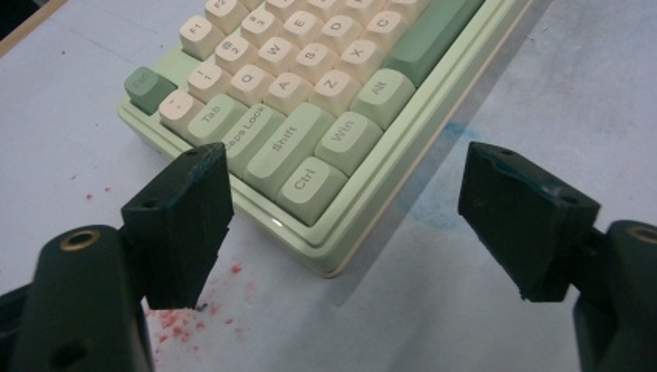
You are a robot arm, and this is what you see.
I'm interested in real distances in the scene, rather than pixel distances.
* **distance from the spot at pixel (402, 278) to the spot at pixel (228, 72):** 12.1cm
* **distance from the spot at pixel (369, 129) to the spot at pixel (557, 92):** 8.4cm
* **distance from the spot at pixel (282, 346) to the spot at pixel (406, 199):** 7.4cm
* **the spot at pixel (406, 199) distance to camera:** 13.8cm
* **estimated depth of the spot at pixel (282, 346):** 12.5cm
